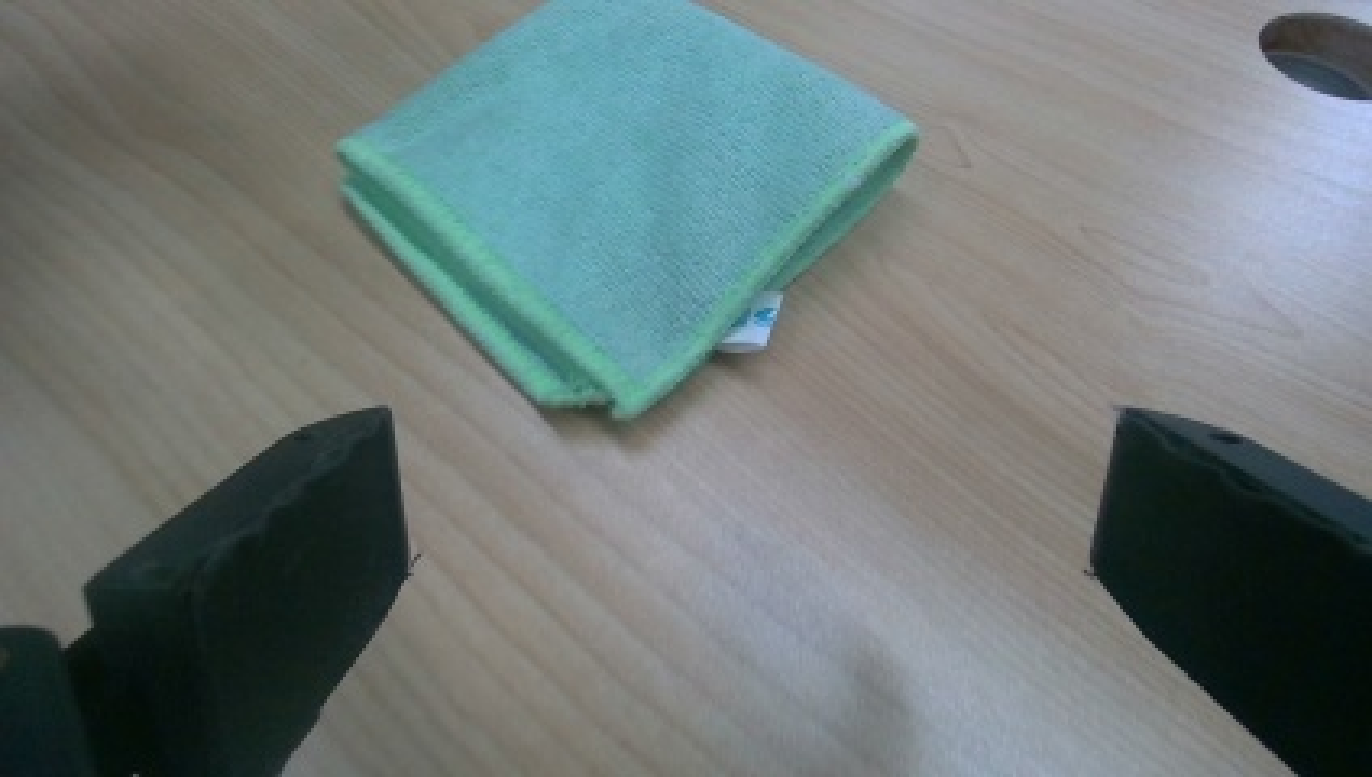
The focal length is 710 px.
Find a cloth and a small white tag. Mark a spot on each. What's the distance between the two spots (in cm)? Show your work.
Cloth: pixel (626, 179), depth: about 19.0 cm
Small white tag: pixel (752, 325), depth: about 17.9 cm
Difference in the image plane: about 5.2 cm
Depth difference = 19.0 - 17.9 = 1.1 cm
Total distance = sqrt(difference in the image plane^2 + depth difference^2) = sqrt(5.2^2 + 1.1^2) = 5.3 cm
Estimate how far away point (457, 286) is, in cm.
19.1
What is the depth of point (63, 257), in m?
0.209
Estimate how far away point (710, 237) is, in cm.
18.0
